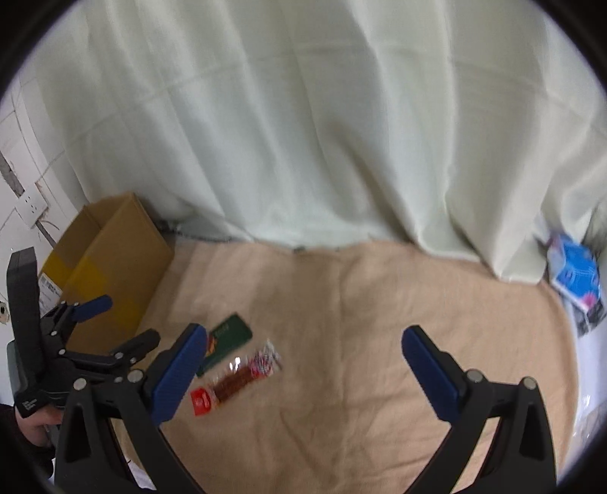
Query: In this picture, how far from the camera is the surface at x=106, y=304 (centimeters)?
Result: Close to 12.5cm.
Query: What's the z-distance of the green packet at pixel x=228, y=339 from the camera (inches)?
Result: That's 10.9in.
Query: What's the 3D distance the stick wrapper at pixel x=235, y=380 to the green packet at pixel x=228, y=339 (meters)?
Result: I get 0.057m.
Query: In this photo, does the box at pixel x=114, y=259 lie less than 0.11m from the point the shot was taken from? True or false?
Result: False
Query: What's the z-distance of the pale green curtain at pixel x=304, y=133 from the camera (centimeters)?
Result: Looks like 28.5cm.
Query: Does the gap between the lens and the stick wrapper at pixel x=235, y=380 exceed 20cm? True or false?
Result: True
